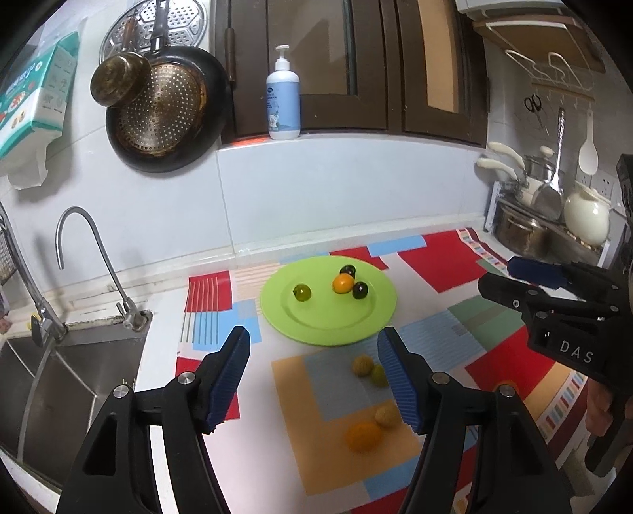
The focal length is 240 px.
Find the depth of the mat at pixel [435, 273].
Along the camera's viewing axis, the mat at pixel [435, 273] is 44.8 centimeters out.
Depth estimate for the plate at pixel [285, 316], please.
The plate at pixel [285, 316] lies at roughly 35.5 centimeters from the camera.
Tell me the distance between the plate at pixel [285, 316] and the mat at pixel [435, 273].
The vector from the plate at pixel [285, 316] to the mat at pixel [435, 273] has a length of 31.0 centimeters.
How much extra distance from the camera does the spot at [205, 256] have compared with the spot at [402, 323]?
The spot at [205, 256] is farther from the camera than the spot at [402, 323] by 10.0 centimeters.
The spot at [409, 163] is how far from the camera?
In camera coordinates, the spot at [409, 163] has a depth of 46.3 centimeters.
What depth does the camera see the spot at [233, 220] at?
In this image, the depth of the spot at [233, 220] is roughly 42.8 centimeters.
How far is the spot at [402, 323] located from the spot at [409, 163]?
The distance separating the spot at [402, 323] and the spot at [409, 163] is roughly 34.0 centimeters.
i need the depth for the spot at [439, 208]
The camera is separated from the spot at [439, 208] by 55.2 centimeters.
